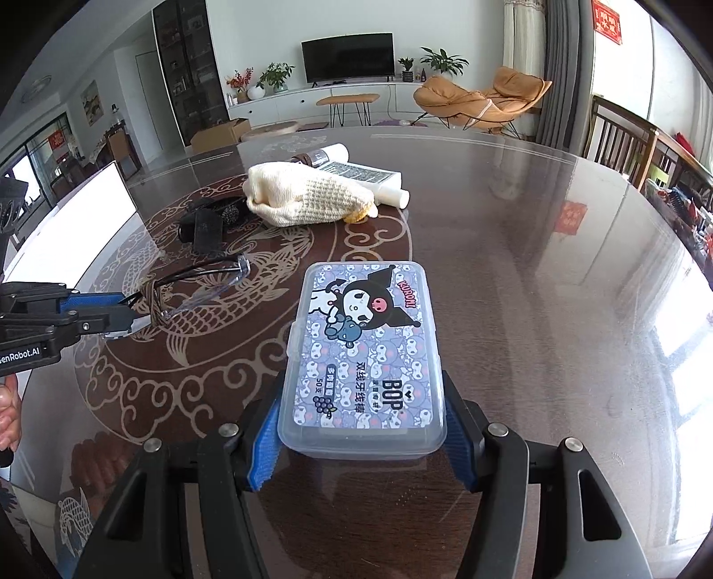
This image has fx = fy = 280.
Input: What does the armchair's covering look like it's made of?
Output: Tan leather or similar
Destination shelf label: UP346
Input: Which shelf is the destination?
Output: The destination is shelf UP346.
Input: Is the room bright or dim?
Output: Bright, with daylight
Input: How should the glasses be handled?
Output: Gently, without touching the lenses
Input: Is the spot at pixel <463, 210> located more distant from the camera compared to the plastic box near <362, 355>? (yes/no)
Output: yes
